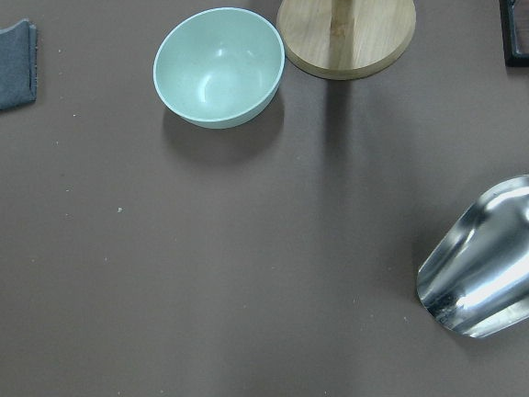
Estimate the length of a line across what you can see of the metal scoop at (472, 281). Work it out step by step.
Physical span: about 10.5 cm
Endpoints: (472, 204), (472, 336)
Span in the image = 336 - 204 = 132 px
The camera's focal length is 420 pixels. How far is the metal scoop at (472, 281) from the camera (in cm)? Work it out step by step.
Distance from the camera = focal length * physical span / span in the image = 420 * 10.5 / 132 = 33.4 cm
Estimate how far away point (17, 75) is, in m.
0.529
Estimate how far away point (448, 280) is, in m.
0.350
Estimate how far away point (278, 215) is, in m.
0.415
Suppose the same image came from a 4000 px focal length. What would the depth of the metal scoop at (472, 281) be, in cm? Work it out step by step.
Distance from the camera = focal length * physical span / span in the image = 4000 * 10.5 / 132 = 318.2 cm
